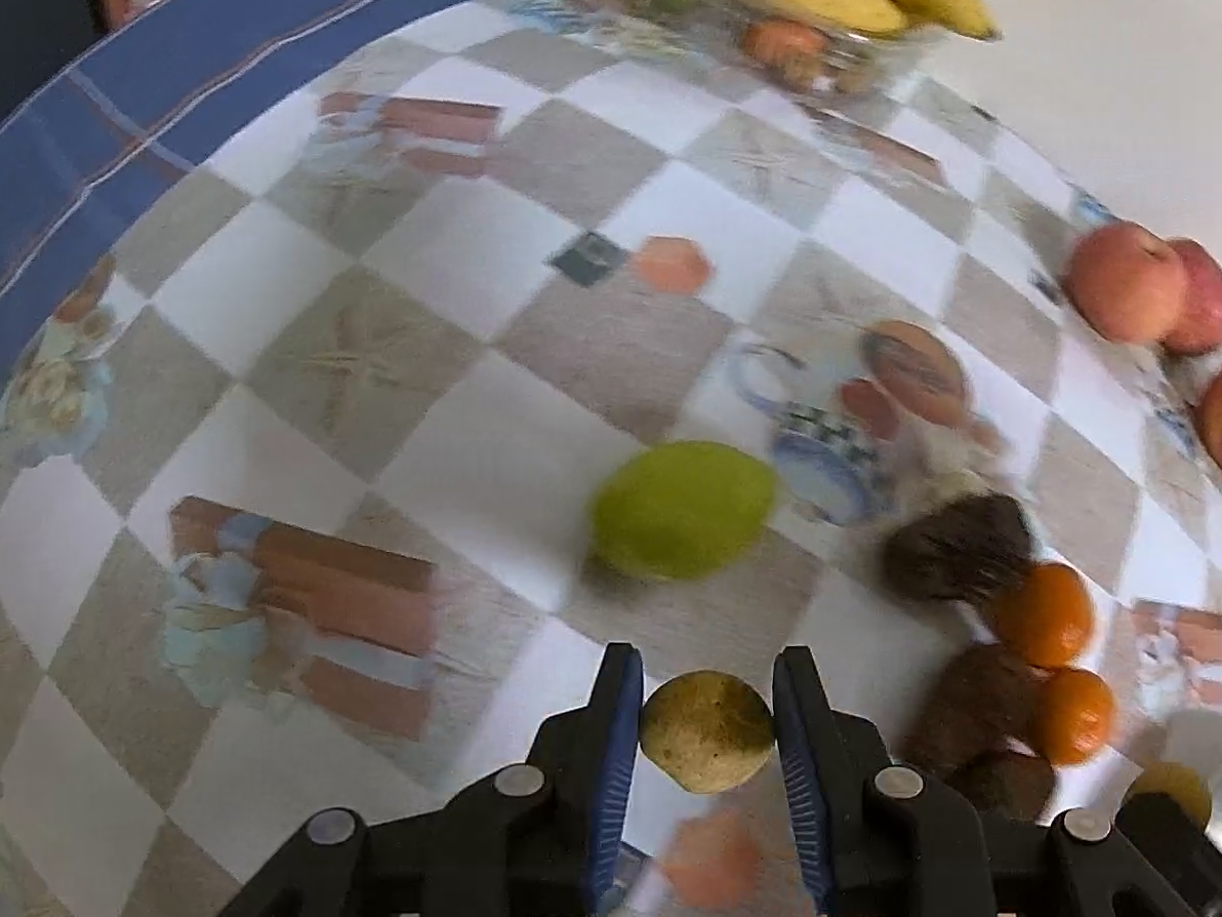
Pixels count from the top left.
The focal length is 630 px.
Query: The green fruit at (680, 508): how wide, in cm? Reply in plain English.
Result: For the green fruit at (680, 508), the width is 4.7 centimeters.
Query: depth check: the yellow-green fruit at (708, 730) vs the orange at (1045, 619), which is farther
Reply in plain English.
Result: Between the yellow-green fruit at (708, 730) and the orange at (1045, 619), the one lying at greater depth is the orange.
Query: depth from camera for the green fruit at (680, 508)
I need it in cm. Reply in plain English.
Result: In camera coordinates, the green fruit at (680, 508) has a depth of 15.6 centimeters.
